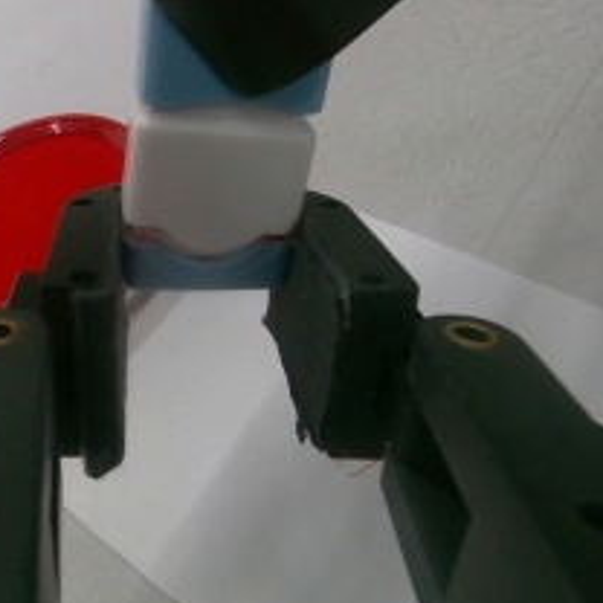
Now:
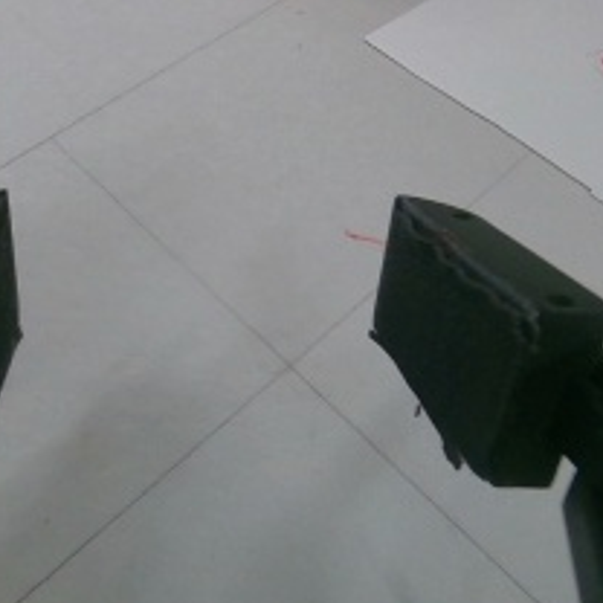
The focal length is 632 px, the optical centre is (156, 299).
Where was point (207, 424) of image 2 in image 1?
out of view
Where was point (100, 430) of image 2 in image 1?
out of view
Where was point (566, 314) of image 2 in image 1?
on the gripper
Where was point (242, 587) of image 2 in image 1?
out of view
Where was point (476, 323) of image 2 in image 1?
on the gripper
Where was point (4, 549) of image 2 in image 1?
out of view
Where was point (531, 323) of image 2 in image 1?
on the gripper
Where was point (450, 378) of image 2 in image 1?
on the gripper
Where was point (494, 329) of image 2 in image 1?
on the gripper
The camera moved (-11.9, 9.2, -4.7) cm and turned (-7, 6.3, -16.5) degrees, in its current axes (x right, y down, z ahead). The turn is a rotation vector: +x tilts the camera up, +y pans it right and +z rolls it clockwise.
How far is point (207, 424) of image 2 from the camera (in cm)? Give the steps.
Same point in image 1: out of view, so can't triangulate
Depth by eye ≈ 13.5 cm
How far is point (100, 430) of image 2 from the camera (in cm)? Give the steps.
Same point in image 1: out of view, so can't triangulate
Depth by eye ≈ 13.4 cm
